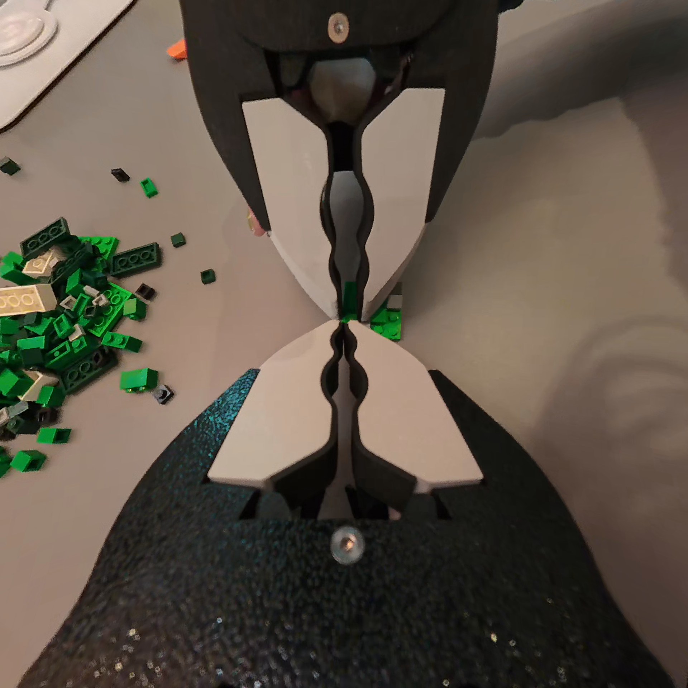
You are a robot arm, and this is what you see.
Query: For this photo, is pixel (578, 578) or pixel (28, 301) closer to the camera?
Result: pixel (578, 578)
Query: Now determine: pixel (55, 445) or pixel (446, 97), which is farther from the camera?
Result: pixel (55, 445)
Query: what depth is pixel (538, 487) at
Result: 62 millimetres
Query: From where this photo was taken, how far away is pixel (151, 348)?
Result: 173 millimetres
